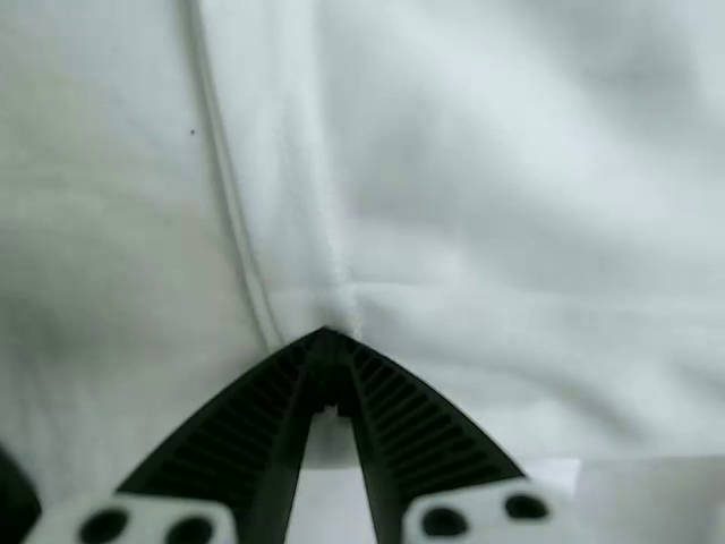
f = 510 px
[request] What distance is the point at 176,88 from the camera at, in cm? Answer in JSON.
[reply] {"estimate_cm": 11}
[request] Does the camera see the point at 352,98 at a greater distance than the point at 716,294? Answer in JSON.
[reply] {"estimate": false}
[request] What depth would a depth sensor at the camera report for the point at 403,222, in cm? Answer in JSON.
[reply] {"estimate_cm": 12}
[request] Does the point at 75,212 fall at a range of less than 7.5 cm from the camera? Answer in JSON.
[reply] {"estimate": false}
[request] Find the distance between the point at 409,149 and the camera. (Unit: cm) Answer in JSON.
[reply] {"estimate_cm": 12}
[request] What's the camera depth reading for the point at 372,22, in cm? Answer in JSON.
[reply] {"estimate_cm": 11}
[request] For the log: distance between the point at 176,88 and the point at 75,212, in cm? Answer in JSON.
[reply] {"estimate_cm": 4}
